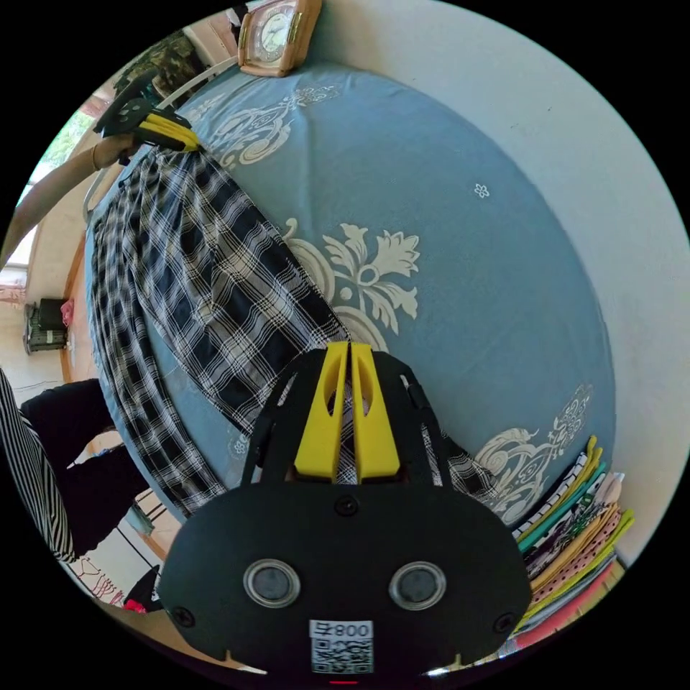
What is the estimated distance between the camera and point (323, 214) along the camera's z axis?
0.197 meters

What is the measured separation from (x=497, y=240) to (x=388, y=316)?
0.170 metres

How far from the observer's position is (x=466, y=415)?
0.655 ft

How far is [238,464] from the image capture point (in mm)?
233

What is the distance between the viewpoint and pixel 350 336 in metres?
0.207

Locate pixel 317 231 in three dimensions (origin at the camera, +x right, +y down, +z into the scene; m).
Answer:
(-0.028, -0.134, 0.199)

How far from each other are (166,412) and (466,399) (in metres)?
0.425

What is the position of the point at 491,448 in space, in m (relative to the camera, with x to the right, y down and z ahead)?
(0.189, 0.121, 0.199)

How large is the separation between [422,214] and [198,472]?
476 millimetres

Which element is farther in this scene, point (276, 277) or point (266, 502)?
point (276, 277)

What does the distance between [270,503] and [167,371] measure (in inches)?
12.32

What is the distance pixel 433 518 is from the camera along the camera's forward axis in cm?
4.1

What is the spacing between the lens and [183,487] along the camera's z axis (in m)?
0.247

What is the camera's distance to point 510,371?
190 mm

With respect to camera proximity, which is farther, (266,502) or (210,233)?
(210,233)

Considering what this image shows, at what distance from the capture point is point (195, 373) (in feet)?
0.746

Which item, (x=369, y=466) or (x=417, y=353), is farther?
(x=417, y=353)

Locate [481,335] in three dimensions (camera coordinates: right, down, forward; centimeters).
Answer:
(15.1, -1.9, 19.1)

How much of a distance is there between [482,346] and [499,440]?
0.126 metres

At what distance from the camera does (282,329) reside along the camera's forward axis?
0.208 metres

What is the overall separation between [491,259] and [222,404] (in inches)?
14.51
